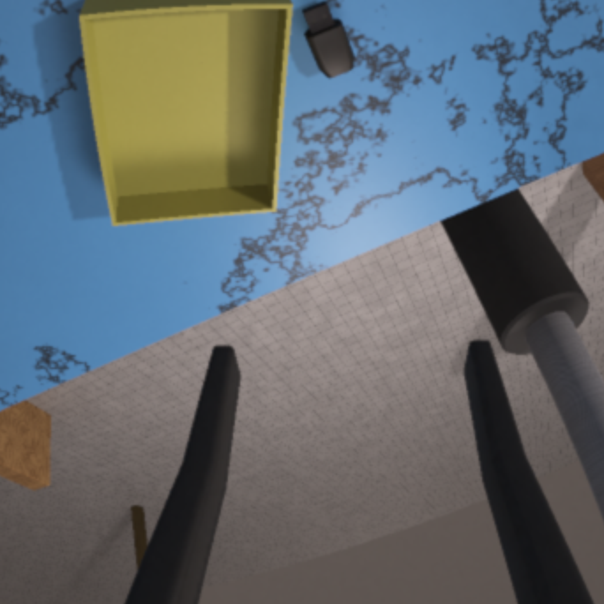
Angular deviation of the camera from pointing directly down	52 deg
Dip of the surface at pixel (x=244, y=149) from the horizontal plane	0 deg
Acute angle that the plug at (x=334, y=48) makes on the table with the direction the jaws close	73 deg
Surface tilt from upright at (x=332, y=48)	90 deg
